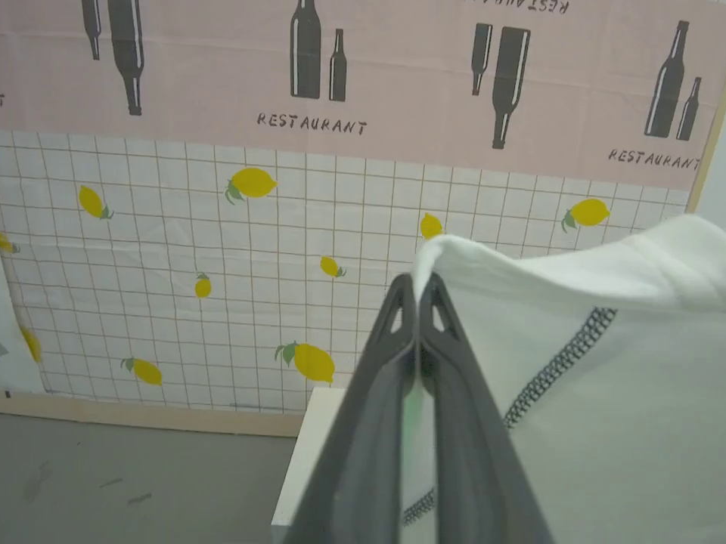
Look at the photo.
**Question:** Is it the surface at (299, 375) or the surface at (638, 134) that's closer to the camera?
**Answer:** The surface at (638, 134) is the nearer one.

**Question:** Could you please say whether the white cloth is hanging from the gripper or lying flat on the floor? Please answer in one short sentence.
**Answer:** The white cloth is hanging from the gripper.

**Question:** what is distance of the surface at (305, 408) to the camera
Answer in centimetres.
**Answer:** 81.6 centimetres.

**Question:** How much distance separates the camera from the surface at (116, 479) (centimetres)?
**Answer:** The surface at (116, 479) sits about 75.2 centimetres away.

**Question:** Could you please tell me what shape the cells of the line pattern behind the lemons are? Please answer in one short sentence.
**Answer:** The cells are roughly square.

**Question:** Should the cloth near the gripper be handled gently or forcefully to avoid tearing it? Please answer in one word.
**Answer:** Gently

